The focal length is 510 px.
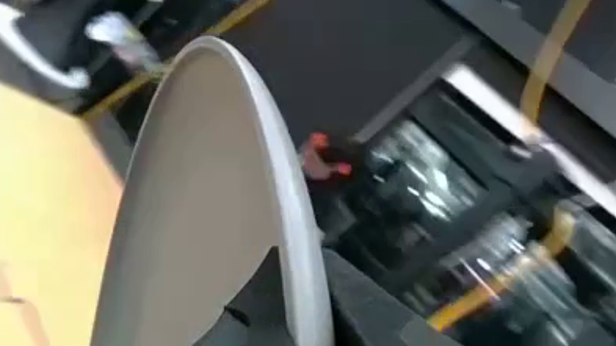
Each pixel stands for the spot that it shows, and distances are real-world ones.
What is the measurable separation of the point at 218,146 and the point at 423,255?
0.702 m

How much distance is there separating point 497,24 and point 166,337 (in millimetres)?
3293

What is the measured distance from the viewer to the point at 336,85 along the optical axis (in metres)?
3.282

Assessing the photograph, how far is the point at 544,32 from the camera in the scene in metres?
3.054

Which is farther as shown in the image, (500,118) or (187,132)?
(500,118)

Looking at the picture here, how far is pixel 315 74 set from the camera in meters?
3.310

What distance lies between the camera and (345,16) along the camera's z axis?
3.347 m

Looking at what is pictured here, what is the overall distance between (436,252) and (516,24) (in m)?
2.667

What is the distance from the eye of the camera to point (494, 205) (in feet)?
2.668

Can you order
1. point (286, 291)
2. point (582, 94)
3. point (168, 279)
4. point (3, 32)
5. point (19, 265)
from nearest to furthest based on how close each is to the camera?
point (286, 291), point (168, 279), point (19, 265), point (3, 32), point (582, 94)

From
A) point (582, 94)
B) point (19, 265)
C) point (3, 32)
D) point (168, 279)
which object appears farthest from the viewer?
point (582, 94)

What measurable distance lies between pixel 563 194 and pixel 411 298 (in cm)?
27.9

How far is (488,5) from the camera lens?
315.9cm

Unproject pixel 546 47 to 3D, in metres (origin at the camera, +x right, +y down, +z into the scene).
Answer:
(1.312, -0.698, 3.024)

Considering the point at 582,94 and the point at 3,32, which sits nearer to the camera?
the point at 3,32

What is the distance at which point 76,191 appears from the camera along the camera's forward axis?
96.1cm

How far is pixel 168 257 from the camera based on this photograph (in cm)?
18.5

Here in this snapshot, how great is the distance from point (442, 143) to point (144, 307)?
3149mm

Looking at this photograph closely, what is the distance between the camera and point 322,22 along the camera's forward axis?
3365mm

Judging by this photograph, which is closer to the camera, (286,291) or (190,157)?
(286,291)

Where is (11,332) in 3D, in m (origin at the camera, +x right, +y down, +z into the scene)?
(-0.352, 0.191, 0.557)

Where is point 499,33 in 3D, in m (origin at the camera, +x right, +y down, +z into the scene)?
(1.092, -0.808, 3.113)

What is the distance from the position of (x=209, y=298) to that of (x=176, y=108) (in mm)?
76
